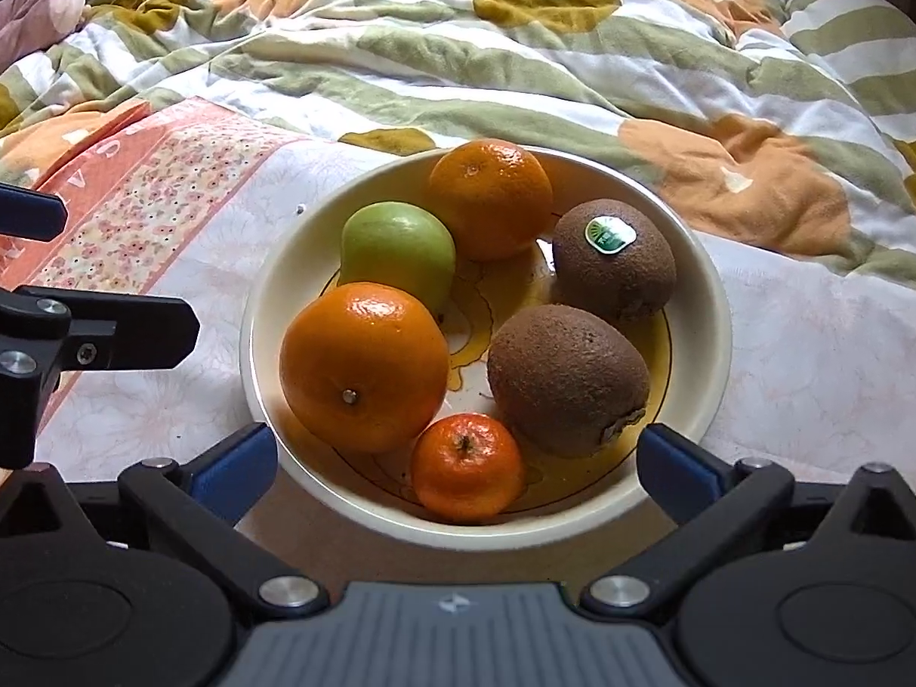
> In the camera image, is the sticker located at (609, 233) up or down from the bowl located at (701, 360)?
up
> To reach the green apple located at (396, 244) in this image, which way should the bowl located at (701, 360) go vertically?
up
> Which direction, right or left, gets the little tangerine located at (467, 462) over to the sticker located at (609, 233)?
right
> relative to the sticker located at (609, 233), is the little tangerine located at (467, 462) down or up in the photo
down
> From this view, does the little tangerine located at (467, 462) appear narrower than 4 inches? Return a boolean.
True
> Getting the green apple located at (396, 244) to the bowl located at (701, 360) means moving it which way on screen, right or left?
right
